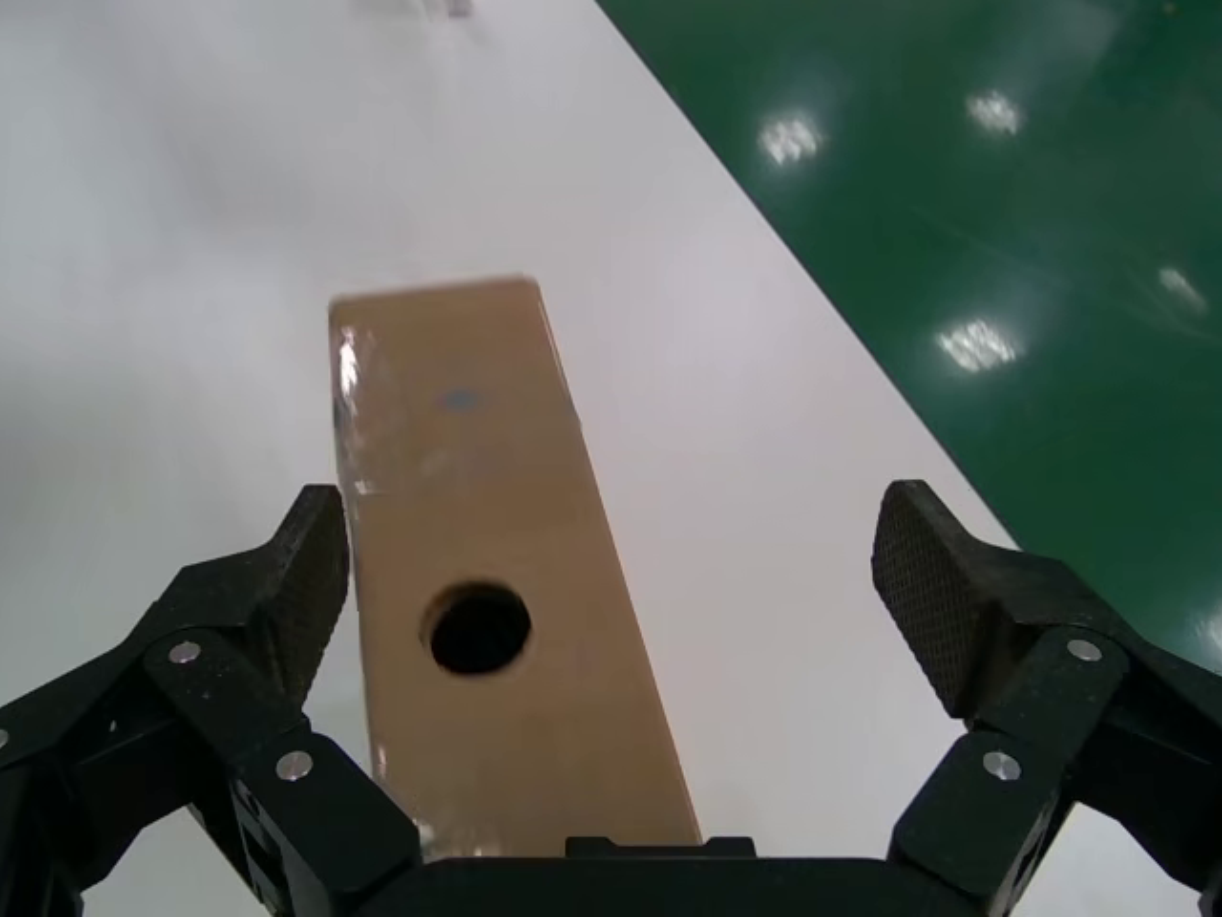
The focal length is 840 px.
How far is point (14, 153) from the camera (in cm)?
58.6
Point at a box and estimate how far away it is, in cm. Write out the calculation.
Location: (482, 495)
Edges: (359, 618), (613, 542)
Size in pixels = sqrt((613 - 359)**2 + (618 - 542)**2) = 265 px
True size ~ 5.1 cm
Depth = focal length * true size / size in pixels = 840 * 5.1 / 265 = 16.2 cm
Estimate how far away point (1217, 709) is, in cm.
9.3
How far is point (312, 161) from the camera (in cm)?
59.9
